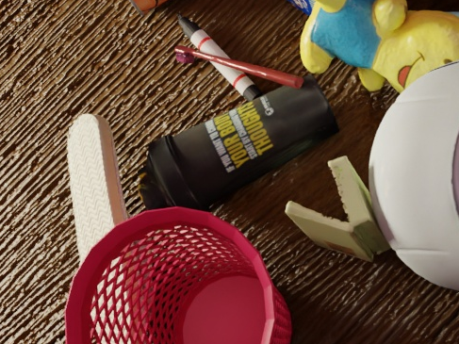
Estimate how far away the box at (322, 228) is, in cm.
85.5
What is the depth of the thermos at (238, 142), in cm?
93.9
